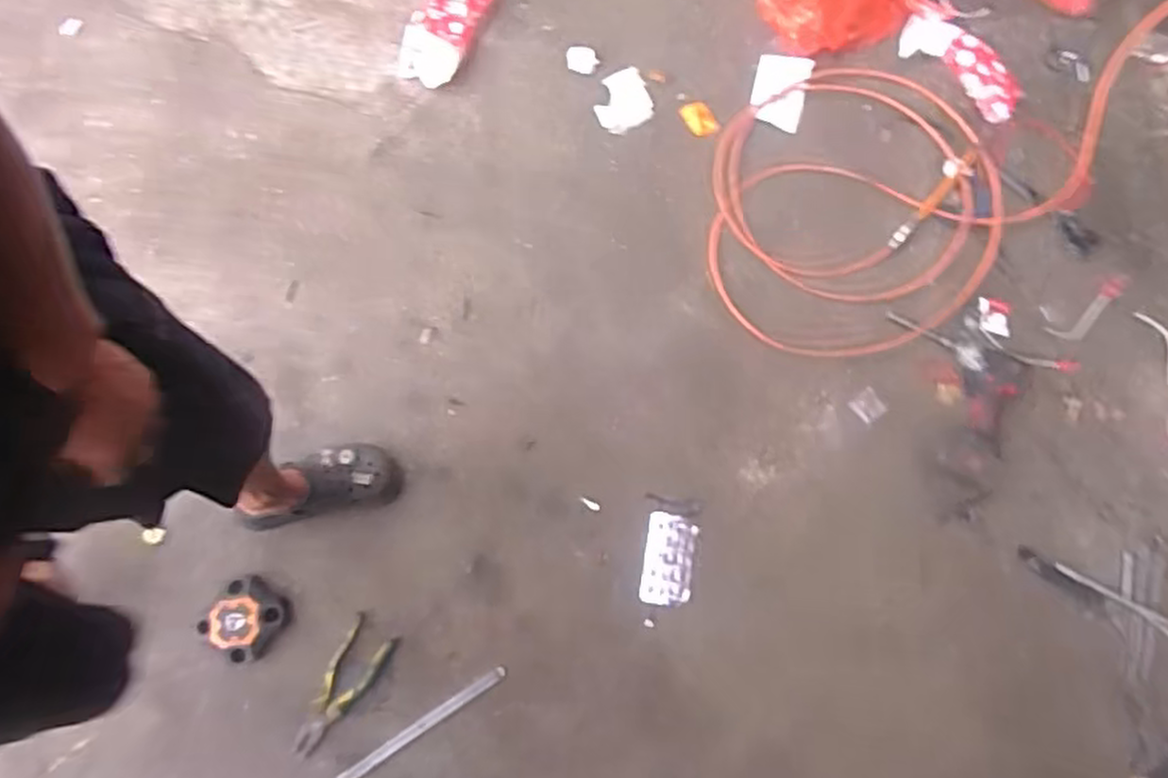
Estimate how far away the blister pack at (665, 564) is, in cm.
121.0
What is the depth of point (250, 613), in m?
1.083
